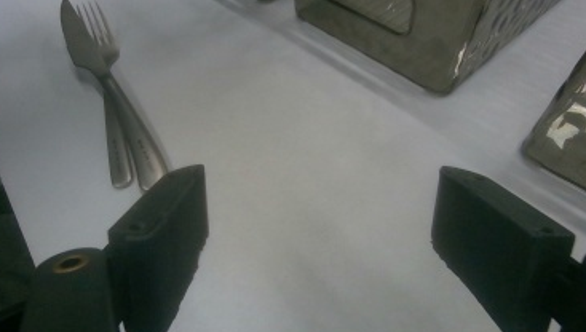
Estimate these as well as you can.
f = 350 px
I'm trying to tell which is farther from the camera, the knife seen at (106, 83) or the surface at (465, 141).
The knife seen at (106, 83)
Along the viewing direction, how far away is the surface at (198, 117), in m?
0.239 m
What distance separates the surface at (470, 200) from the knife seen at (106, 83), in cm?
27.0 cm
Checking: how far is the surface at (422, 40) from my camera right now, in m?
0.211 m
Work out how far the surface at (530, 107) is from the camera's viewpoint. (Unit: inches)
8.7 in
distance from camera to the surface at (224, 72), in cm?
26.5 cm
